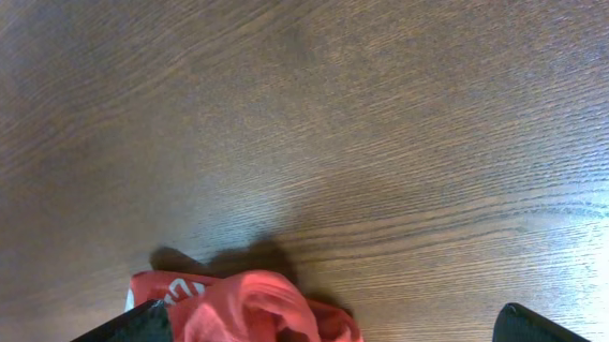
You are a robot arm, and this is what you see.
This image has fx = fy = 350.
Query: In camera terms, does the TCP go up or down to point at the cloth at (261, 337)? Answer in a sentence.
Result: I'd say down.
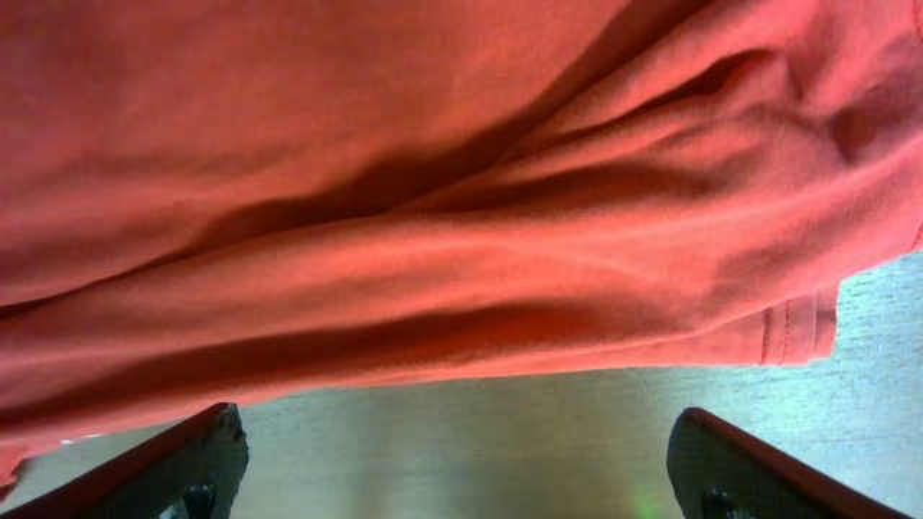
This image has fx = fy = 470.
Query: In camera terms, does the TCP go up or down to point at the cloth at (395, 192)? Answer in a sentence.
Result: I'd say up.
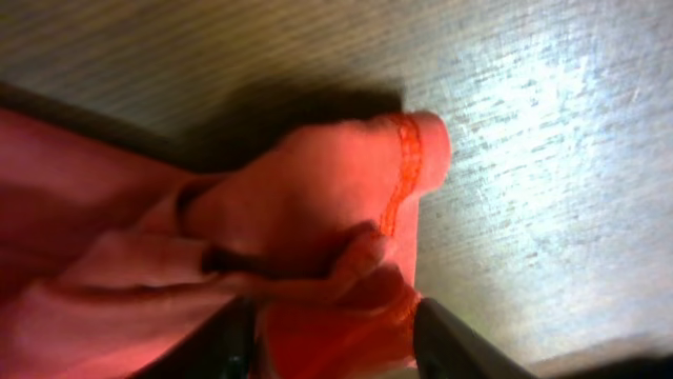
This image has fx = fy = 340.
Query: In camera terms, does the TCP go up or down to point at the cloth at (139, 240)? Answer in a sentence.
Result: I'd say up.
